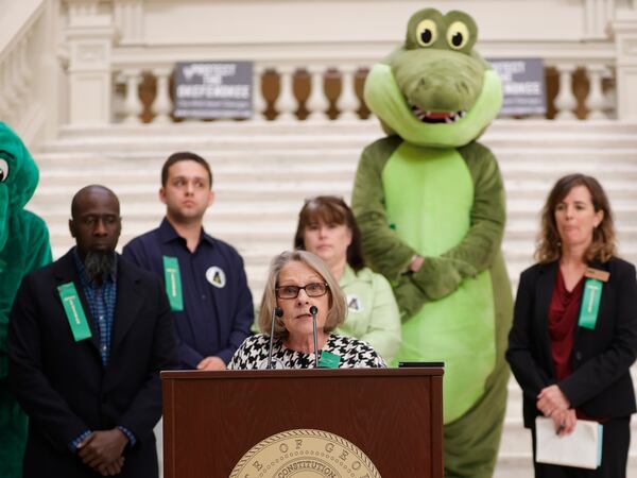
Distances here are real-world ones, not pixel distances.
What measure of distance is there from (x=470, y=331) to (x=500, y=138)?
11.8ft

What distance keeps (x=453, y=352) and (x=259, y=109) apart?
498cm

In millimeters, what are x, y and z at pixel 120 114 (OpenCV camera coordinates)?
(-1527, -962, 9336)

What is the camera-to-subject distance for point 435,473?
8.00ft

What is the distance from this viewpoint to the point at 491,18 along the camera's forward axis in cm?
973

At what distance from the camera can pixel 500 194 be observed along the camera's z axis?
453 centimetres

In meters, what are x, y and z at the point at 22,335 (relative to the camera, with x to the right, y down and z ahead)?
(-0.91, 0.30, 3.73)

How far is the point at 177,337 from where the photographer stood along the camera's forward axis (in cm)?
425

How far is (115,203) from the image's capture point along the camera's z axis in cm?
385

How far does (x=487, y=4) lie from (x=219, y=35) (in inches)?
86.2

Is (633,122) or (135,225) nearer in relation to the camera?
(135,225)

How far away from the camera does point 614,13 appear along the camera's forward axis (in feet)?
30.3

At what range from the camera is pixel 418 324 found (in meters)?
4.40

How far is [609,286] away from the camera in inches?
160

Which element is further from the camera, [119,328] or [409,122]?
[409,122]

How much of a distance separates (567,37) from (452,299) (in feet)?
18.6

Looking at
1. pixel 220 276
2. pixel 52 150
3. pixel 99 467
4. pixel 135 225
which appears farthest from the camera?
pixel 52 150

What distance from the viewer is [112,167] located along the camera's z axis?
7.75 metres

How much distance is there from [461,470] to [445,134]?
48.4 inches

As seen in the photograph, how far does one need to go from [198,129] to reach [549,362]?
15.4ft

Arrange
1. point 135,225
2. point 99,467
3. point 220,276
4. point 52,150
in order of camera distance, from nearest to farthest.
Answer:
point 99,467
point 220,276
point 135,225
point 52,150

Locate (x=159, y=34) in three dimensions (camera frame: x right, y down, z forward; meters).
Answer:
(-1.30, -1.68, 9.95)
